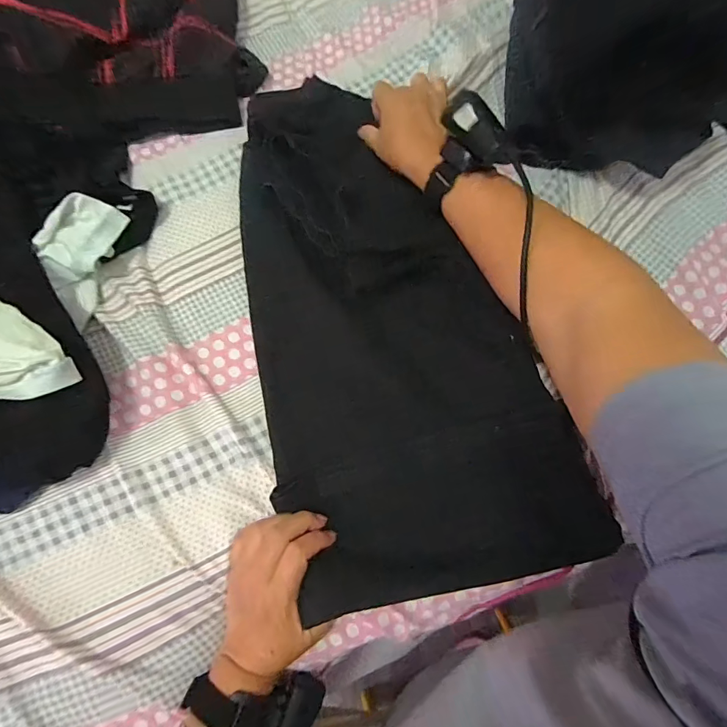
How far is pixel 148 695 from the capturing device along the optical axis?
12.34 inches

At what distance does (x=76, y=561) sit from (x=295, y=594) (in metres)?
0.19

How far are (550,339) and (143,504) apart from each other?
0.36 metres

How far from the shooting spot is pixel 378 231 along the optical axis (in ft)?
1.28

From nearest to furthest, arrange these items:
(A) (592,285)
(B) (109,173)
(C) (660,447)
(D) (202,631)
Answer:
(C) (660,447) < (A) (592,285) < (D) (202,631) < (B) (109,173)

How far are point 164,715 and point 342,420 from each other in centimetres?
27.1

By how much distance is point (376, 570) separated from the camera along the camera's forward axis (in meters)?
0.33

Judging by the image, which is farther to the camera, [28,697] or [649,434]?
[28,697]

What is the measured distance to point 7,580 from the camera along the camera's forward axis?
331mm

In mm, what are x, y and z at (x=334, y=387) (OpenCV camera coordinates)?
(-26, 23, 370)

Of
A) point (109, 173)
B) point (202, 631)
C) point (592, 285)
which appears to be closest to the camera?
point (592, 285)

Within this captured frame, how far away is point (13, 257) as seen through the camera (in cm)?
37.1

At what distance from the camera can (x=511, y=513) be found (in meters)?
0.32

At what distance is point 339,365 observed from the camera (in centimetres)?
37.3

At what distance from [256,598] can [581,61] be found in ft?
1.67

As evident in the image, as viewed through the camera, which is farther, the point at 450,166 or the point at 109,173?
the point at 109,173

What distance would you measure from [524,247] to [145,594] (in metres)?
0.41

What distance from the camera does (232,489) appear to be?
13.90 inches

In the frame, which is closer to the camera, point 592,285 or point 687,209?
point 592,285

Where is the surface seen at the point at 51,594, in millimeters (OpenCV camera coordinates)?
(-248, 185, 326)

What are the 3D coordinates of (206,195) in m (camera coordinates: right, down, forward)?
(-0.168, -0.180, 0.449)

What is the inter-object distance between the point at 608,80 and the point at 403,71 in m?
0.24

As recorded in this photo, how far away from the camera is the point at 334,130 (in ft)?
1.39
